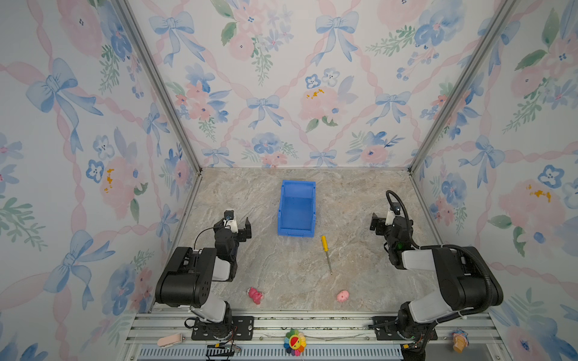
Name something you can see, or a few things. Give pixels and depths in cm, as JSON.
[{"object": "colourful flower toy", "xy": [294, 336], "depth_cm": 72.8}, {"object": "blue plastic bin", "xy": [297, 208], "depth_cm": 107.2}, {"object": "dark pink toy", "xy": [257, 296], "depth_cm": 79.0}]
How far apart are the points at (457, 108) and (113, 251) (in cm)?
135.1
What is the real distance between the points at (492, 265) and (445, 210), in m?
0.296
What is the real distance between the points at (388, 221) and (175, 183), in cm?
94.6
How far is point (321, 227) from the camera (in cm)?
100.3
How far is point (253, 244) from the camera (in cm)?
95.3
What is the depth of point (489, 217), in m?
0.779
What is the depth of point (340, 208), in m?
1.067
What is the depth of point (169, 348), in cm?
72.4
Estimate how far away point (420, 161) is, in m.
1.175
